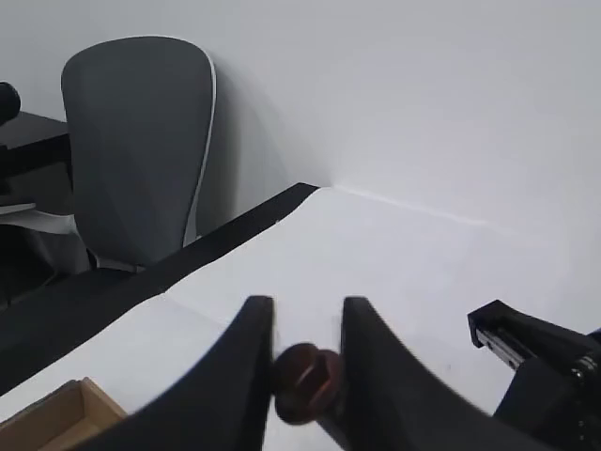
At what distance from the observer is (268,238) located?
70.0cm

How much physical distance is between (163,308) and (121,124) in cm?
56.3

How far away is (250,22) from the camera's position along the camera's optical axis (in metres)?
0.83

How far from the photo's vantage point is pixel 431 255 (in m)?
0.64

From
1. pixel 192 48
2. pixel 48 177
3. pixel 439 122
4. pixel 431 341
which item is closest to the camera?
pixel 431 341

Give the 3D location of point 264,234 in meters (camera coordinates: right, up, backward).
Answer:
(-0.057, -0.045, -0.712)

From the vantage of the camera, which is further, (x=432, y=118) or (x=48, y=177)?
(x=48, y=177)

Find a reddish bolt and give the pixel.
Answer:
(305,381)

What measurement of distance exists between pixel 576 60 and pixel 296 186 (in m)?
0.48

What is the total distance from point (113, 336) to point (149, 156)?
506mm

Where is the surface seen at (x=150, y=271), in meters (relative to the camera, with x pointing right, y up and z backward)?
(-0.207, -0.090, -0.638)

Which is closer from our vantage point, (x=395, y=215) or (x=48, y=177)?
(x=395, y=215)

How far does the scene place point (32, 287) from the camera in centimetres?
181.6

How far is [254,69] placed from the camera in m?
0.87

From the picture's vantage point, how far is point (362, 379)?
0.09 meters

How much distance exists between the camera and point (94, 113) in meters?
1.04

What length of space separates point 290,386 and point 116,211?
103.6 cm

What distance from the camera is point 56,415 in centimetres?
40.0
